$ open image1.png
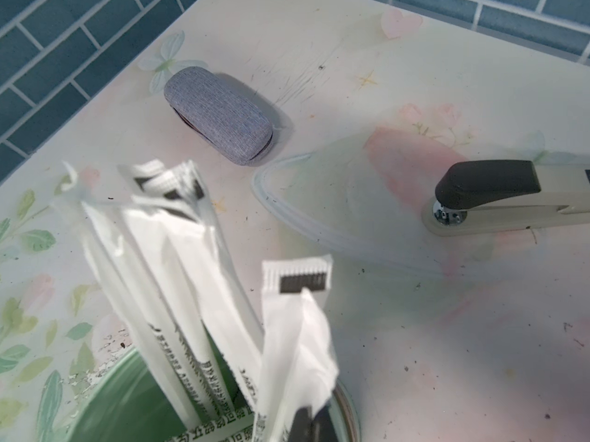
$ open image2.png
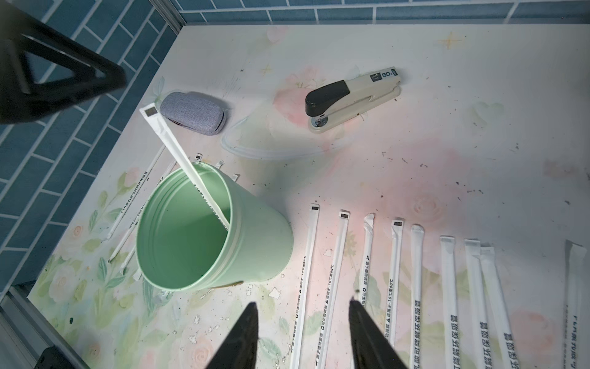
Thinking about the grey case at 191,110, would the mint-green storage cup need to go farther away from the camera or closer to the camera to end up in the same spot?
farther

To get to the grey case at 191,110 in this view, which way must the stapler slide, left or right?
left

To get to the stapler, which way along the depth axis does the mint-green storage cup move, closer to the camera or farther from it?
farther

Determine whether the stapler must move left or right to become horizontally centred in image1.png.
left

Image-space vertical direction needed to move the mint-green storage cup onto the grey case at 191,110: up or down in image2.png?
up

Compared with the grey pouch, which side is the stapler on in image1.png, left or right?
right

